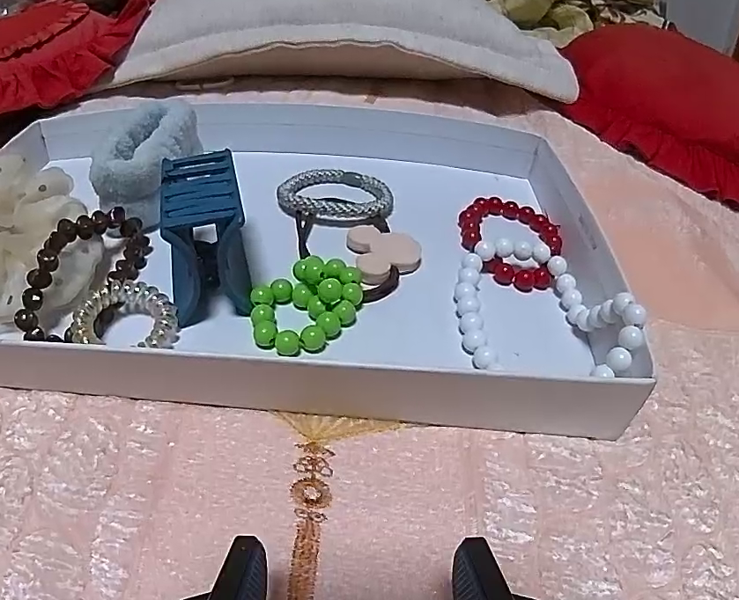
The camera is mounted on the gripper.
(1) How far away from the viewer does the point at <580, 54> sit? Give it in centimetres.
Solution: about 49.1 centimeters
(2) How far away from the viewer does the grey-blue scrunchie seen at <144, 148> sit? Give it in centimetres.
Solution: about 24.6 centimeters
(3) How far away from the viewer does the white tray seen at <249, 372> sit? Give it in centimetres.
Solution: about 16.8 centimeters
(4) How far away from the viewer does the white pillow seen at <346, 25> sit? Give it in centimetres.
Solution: about 39.7 centimeters
